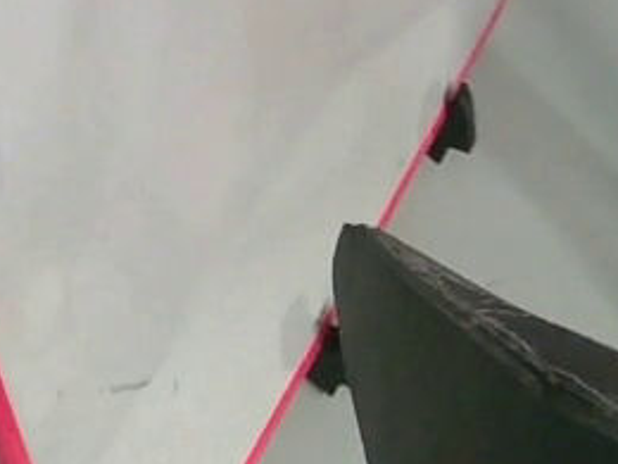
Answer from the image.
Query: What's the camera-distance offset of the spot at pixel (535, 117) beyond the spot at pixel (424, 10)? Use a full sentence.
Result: The difference in camera distance, the spot at pixel (535, 117) minus the spot at pixel (424, 10), is 13.5 cm.
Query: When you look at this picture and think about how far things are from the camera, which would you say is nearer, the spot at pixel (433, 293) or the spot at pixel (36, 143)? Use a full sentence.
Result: In this photo, of the spot at pixel (433, 293) and the spot at pixel (36, 143), the one closer to the camera is the spot at pixel (433, 293).
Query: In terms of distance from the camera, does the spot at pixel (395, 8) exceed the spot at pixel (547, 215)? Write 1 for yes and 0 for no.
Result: 0
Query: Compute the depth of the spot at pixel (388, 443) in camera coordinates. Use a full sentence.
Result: In this image, the depth of the spot at pixel (388, 443) is roughly 13.4 cm.
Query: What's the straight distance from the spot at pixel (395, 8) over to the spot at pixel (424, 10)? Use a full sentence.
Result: The spot at pixel (395, 8) and the spot at pixel (424, 10) are 3.6 cm apart.
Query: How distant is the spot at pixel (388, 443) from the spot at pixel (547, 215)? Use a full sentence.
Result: The real-world distance between the spot at pixel (547, 215) and the spot at pixel (388, 443) is approximately 42.1 cm.
